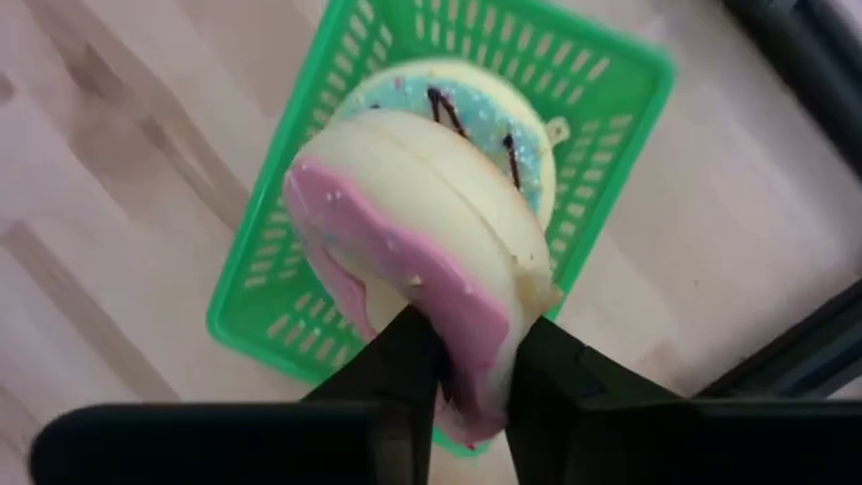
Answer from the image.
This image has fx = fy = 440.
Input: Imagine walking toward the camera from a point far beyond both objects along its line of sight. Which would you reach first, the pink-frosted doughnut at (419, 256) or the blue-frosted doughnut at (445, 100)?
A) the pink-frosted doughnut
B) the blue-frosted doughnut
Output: B
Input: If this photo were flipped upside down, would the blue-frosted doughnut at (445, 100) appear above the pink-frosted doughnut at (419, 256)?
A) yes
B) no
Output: B
